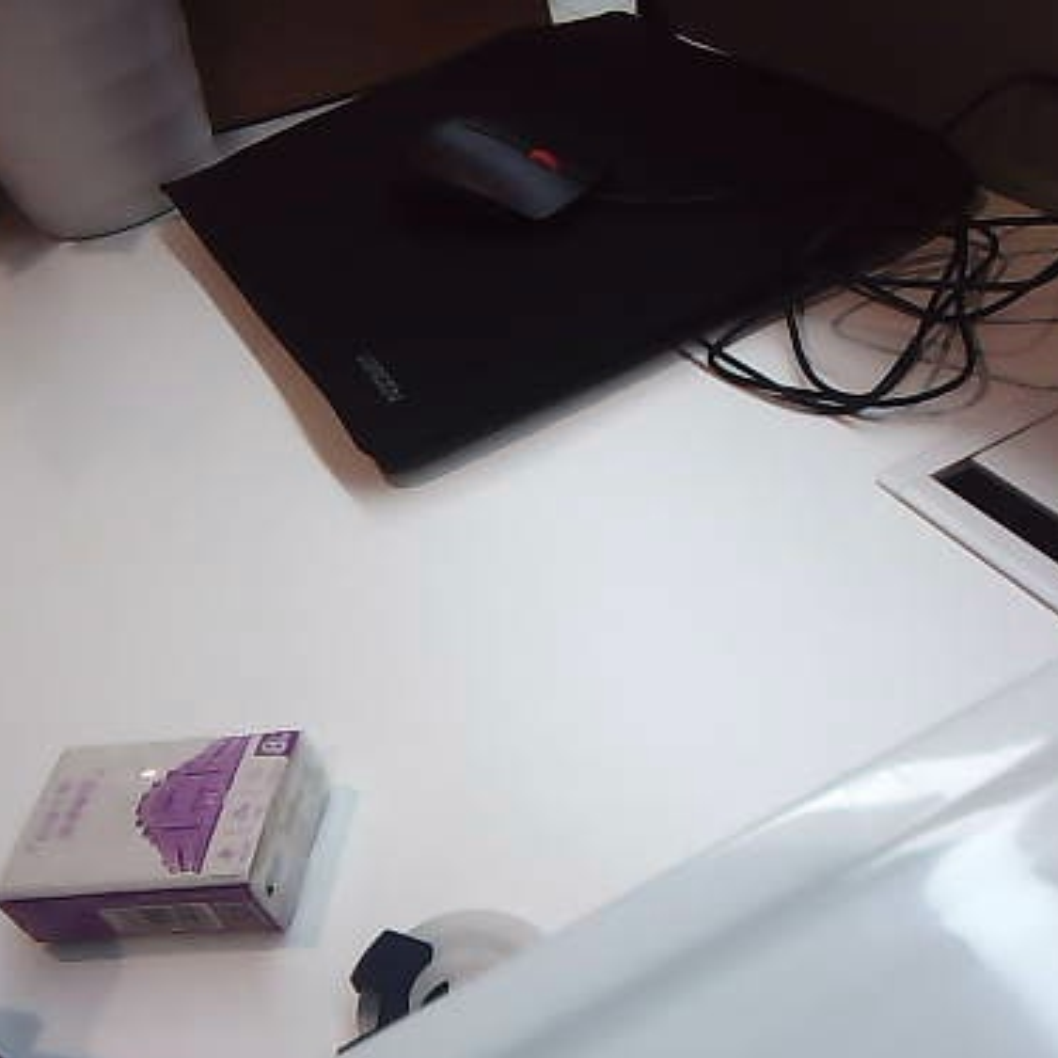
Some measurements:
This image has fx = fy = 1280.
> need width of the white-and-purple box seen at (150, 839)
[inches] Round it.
2 inches
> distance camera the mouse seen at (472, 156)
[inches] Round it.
23 inches
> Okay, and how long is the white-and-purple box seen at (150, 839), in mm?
81 millimetres
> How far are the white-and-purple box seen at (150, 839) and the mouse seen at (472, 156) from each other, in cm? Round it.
38 centimetres
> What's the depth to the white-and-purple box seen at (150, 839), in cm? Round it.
35 centimetres
